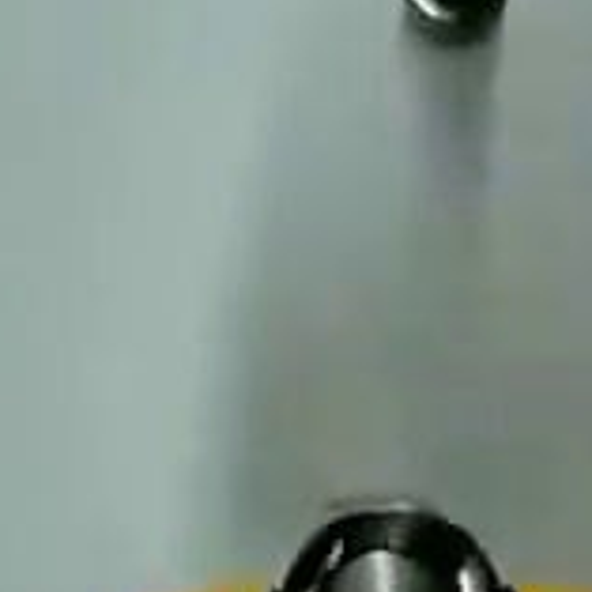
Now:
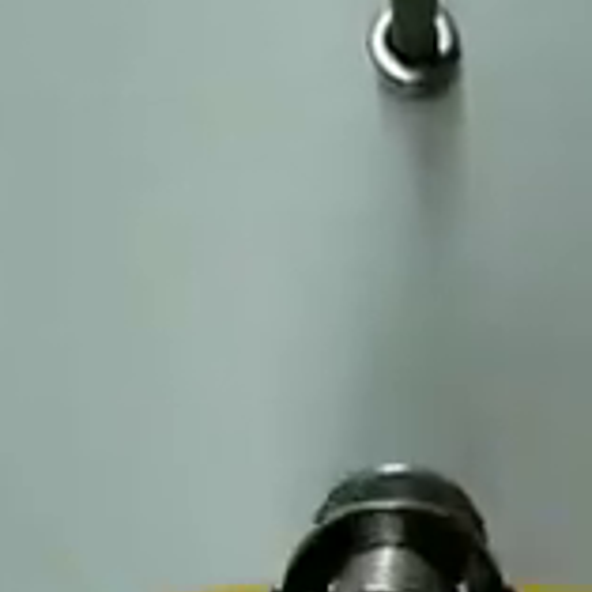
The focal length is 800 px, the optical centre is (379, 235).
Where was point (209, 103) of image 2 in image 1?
[209, 25]
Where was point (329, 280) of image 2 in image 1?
[333, 239]
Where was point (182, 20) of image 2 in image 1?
out of view
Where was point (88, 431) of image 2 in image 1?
[44, 391]
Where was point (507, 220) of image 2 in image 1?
[538, 188]
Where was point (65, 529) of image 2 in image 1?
[13, 500]
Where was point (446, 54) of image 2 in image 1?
out of view
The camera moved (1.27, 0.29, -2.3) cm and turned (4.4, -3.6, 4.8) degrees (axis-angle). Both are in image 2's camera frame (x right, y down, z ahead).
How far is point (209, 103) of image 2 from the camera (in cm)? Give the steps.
Match in image 1: (209, 25)
Lens distortion: too large to triangulate
Depth by eye: about 18.9 cm
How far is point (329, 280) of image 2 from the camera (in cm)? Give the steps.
Match in image 1: (333, 239)
Lens distortion: small
Corrected for the turn = (333, 239) rotated by (-4.4, 3.6, -4.8) degrees = (386, 302)
Shift in x = 386 - 329 = 57 px
Pixels from centre = 386 - 379 = 7 px
Depth = (focal length * move right - pixels from centre * move ahead) / shift = (800 * 1.27 - 7 * (-2.3)) / 57 = (1016 - (-16.1)) / 57 = 1032.1 / 57 = 18.1 cm
